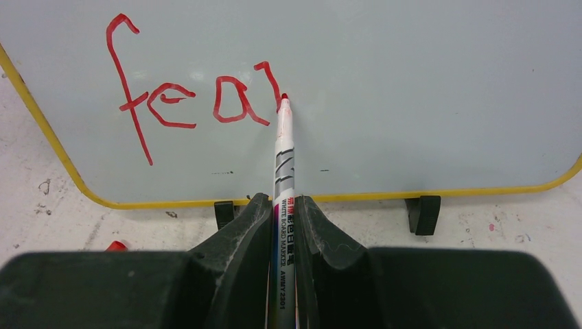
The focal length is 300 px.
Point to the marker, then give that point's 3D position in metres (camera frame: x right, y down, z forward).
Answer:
[283,171], at (-0.002, 0.004, 0.139)

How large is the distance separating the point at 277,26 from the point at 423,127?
104 millimetres

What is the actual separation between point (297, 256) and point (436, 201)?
0.443 ft

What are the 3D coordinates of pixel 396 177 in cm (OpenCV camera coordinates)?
(7.3, 0.9, 20.0)

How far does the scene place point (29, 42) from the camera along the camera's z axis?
16.3cm

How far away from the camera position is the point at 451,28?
149 mm

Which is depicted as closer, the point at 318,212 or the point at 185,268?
the point at 185,268

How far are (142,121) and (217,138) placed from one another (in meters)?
0.048

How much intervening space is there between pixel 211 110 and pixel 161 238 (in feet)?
0.402

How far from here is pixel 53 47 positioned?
16.4cm

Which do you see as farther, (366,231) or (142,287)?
(366,231)

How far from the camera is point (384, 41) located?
6.06 inches

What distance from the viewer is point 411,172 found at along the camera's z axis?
197mm

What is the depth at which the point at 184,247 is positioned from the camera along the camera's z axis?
0.236 metres

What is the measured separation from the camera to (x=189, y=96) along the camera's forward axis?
17.6 centimetres

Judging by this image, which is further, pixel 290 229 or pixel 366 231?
pixel 366 231

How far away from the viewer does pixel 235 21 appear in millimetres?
152

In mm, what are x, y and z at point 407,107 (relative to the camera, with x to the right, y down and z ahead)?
(69, -33, 173)

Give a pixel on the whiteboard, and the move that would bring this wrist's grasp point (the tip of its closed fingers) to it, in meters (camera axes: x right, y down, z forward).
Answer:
(412, 82), offset (0.072, -0.064, 0.015)
